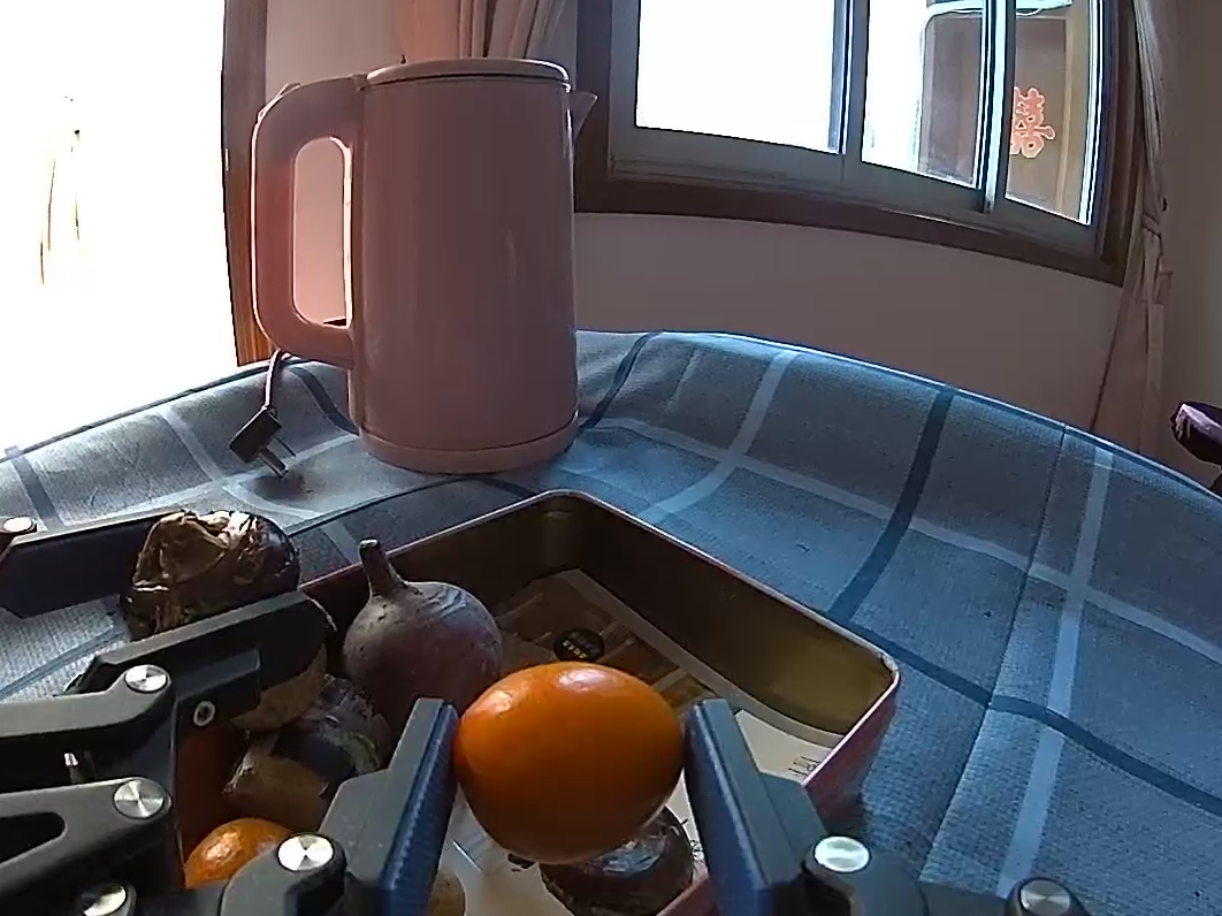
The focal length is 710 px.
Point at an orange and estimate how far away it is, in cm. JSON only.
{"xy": [567, 753], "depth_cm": 10.5}
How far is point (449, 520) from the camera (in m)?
0.336
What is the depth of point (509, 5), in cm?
77.4
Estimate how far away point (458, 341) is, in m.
0.368
